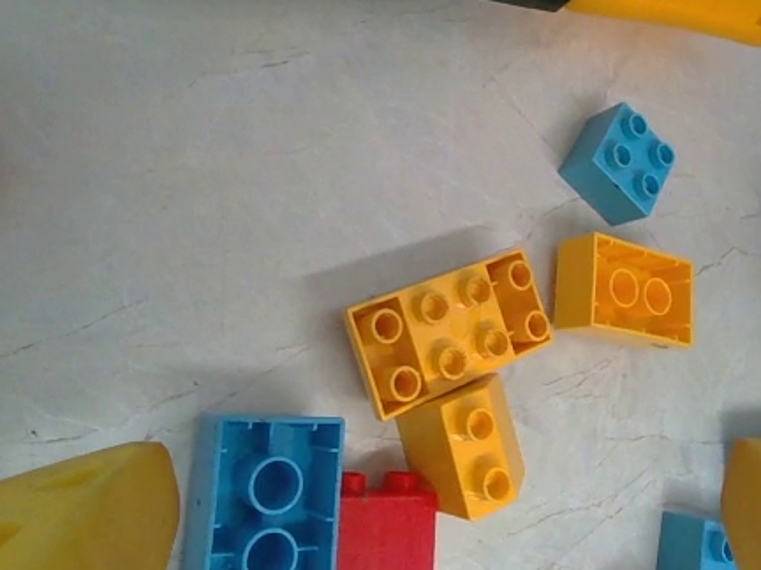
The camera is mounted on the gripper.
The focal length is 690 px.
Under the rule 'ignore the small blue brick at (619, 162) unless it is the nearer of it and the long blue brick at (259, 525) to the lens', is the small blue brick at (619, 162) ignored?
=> Yes.
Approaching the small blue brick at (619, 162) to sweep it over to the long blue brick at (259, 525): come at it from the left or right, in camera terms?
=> Right.
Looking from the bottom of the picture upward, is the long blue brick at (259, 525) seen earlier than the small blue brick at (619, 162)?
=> Yes.
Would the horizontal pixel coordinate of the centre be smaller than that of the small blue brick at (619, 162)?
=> Yes.
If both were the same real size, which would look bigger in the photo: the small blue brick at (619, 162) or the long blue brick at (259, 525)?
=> The long blue brick.
